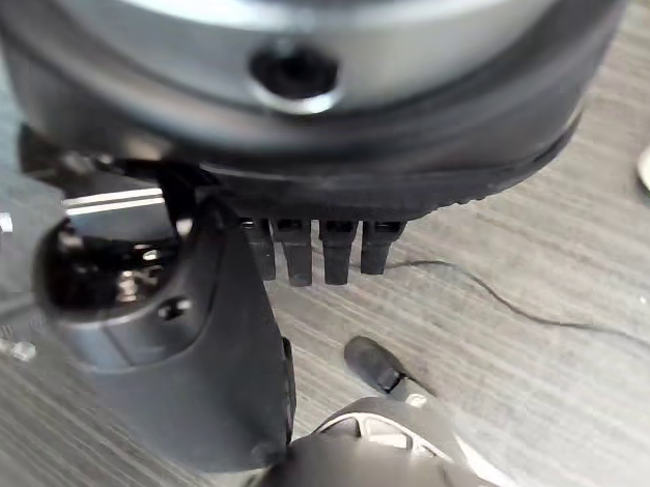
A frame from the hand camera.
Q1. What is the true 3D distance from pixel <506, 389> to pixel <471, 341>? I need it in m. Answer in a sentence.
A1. The distance of pixel <506, 389> from pixel <471, 341> is about 0.098 metres.

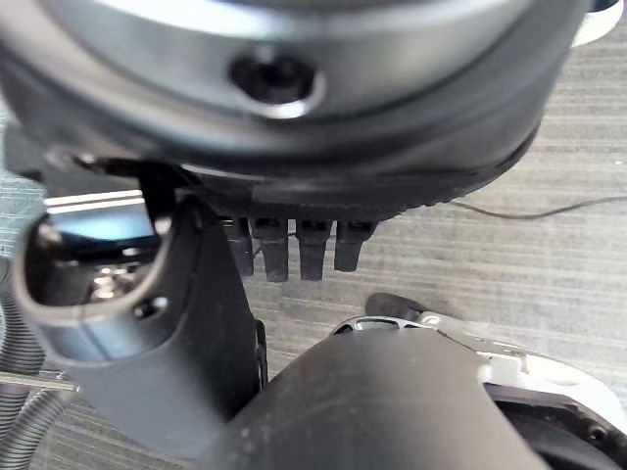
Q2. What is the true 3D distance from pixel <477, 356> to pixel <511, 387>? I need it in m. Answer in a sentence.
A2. The distance of pixel <477, 356> from pixel <511, 387> is about 0.046 metres.

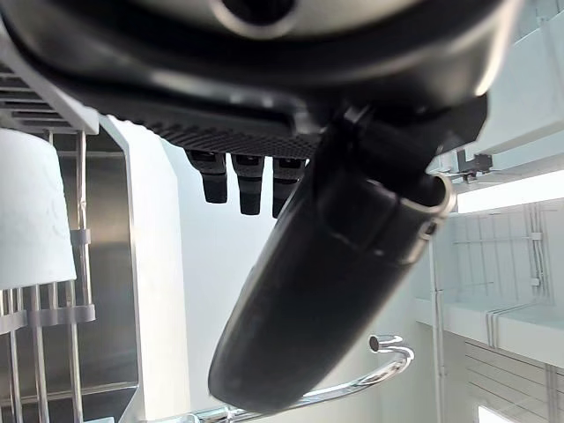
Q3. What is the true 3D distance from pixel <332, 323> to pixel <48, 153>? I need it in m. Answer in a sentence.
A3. The distance of pixel <332, 323> from pixel <48, 153> is about 0.294 metres.

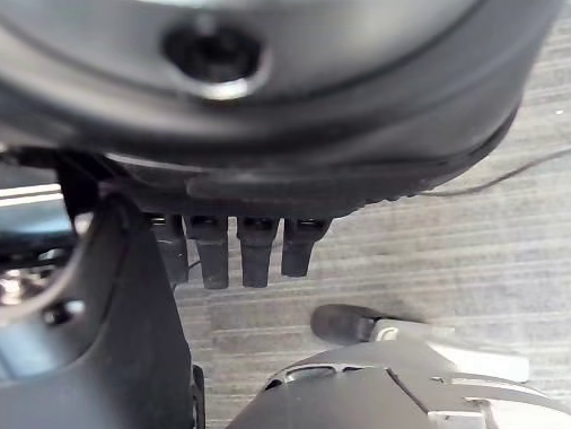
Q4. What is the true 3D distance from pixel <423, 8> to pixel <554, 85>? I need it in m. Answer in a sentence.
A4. The distance of pixel <423, 8> from pixel <554, 85> is about 0.697 metres.

